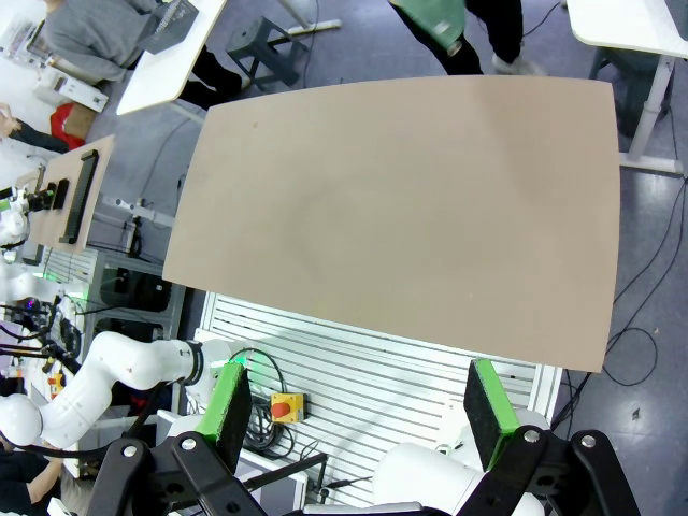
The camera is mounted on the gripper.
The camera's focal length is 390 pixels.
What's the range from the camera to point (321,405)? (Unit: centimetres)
roughly 96.1 centimetres
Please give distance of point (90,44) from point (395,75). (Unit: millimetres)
roughly 1646 millimetres
